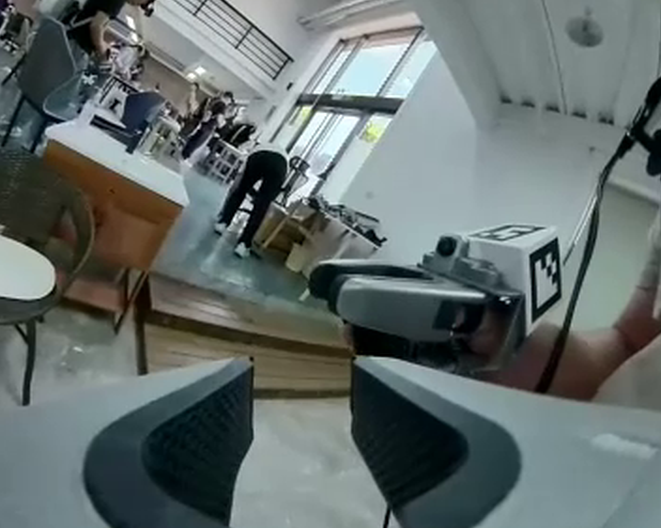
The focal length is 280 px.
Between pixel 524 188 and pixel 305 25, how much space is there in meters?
6.713

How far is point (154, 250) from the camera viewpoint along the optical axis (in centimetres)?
108.4

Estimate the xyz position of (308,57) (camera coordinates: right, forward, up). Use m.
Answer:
(-0.454, 5.469, 4.748)

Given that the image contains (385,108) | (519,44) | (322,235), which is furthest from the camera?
(385,108)

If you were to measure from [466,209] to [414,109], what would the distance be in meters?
1.532

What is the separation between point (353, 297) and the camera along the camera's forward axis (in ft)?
0.490

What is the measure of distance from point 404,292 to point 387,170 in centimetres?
321.5

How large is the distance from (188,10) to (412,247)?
6756 mm

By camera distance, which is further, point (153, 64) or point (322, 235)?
point (153, 64)

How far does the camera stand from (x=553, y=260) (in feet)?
0.621

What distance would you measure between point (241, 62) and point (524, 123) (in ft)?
20.354

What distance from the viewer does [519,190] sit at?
6.897 ft

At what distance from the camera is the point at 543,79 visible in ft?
5.501

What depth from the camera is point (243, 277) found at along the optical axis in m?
2.129

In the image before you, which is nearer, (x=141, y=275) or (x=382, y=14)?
(x=141, y=275)

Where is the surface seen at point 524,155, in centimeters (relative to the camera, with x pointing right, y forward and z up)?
(171.1, 209.5, 89.4)

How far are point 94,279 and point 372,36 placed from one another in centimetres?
601.7

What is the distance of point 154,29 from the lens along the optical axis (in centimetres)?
450.6

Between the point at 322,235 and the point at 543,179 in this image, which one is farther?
the point at 322,235

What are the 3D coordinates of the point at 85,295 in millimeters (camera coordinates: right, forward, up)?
(-1122, 1060, -185)

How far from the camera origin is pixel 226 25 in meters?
4.822

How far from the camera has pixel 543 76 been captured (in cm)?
164.0

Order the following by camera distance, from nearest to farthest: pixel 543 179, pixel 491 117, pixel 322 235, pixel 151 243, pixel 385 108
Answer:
1. pixel 151 243
2. pixel 543 179
3. pixel 491 117
4. pixel 322 235
5. pixel 385 108
